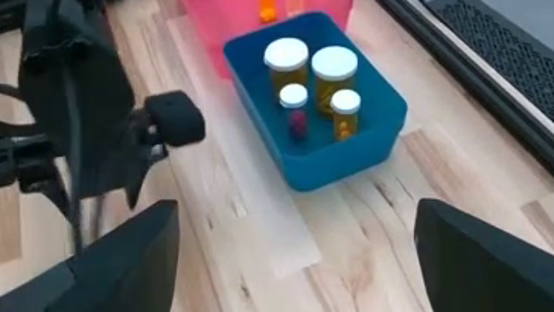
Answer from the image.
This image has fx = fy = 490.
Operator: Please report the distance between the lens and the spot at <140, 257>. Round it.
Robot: around 8 cm
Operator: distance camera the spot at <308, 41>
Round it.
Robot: around 60 cm
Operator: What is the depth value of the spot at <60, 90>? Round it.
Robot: around 27 cm
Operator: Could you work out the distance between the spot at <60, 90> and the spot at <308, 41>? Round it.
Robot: around 38 cm
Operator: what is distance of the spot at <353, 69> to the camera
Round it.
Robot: around 50 cm
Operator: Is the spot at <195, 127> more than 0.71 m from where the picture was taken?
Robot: no
